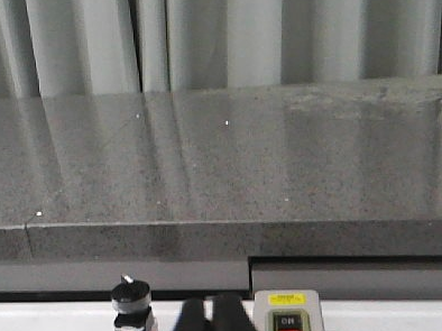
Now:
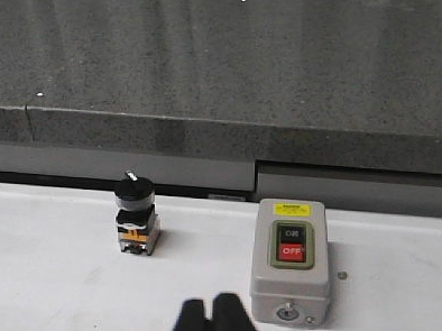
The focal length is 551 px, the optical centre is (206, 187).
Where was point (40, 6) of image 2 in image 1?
[41, 142]
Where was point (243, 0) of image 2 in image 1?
[227, 123]
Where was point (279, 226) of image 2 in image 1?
[275, 315]
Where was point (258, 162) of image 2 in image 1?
[250, 259]
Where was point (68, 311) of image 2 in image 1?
out of view
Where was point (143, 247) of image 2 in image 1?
out of view
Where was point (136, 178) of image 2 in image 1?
[132, 281]
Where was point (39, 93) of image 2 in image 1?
[38, 213]
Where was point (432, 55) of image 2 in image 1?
[404, 153]
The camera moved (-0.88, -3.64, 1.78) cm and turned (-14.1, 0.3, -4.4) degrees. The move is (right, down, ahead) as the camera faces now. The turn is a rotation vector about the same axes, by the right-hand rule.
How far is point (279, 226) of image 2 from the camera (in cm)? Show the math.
Same point in image 1: (275, 315)
Lens distortion: small
Corrected for the turn = (275, 315) rotated by (14.1, -0.3, 4.4) degrees = (266, 182)
Parallax in y = 182 - 226 = -44 px
Pixels from centre = 182 - 187 = -5 px
Depth = (focal length * move down - pixels from centre * move ahead) / parallax = (551 * (-3.64) - (-5) * 1.78) / (-44) = (-2005.64 - (-8.9)) / (-44) = -1996.74 / (-44) = 45.4 cm
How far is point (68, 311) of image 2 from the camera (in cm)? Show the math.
Same point in image 1: out of view, so can't triangulate
Estimated depth ~ 44.7 cm
